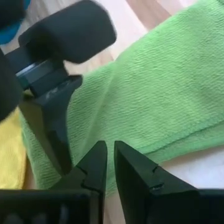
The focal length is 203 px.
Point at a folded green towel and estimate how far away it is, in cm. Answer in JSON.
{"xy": [189, 87], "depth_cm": 14.6}
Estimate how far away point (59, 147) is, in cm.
12.5
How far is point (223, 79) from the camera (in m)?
0.137
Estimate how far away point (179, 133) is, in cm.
14.1
